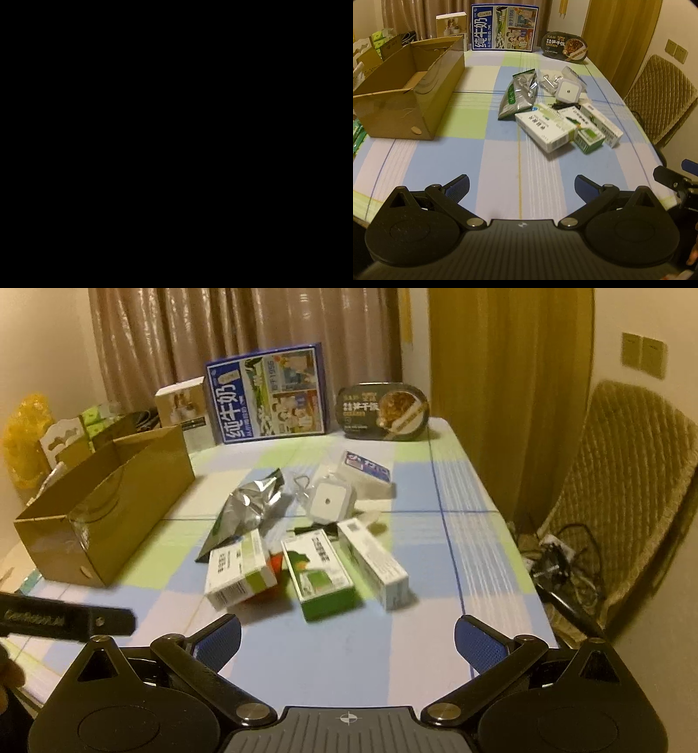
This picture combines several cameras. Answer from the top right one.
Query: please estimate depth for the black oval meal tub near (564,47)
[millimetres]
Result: 607 mm.
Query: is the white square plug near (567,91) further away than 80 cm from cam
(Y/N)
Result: N.
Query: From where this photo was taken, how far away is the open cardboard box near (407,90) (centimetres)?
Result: 19.9 cm.
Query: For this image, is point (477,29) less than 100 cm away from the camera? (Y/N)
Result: Y.
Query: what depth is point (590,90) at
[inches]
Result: 19.7 in.
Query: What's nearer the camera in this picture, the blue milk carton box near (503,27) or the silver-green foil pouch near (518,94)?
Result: The silver-green foil pouch.
